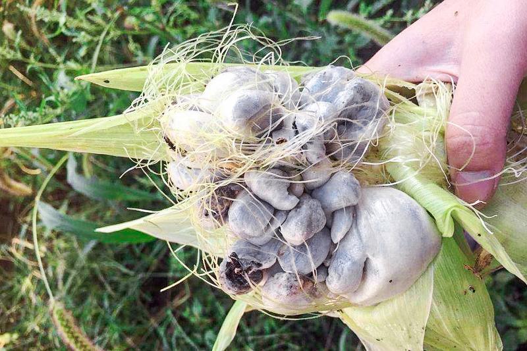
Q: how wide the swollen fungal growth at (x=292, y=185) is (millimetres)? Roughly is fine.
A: 86
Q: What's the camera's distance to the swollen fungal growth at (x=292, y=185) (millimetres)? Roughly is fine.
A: 277
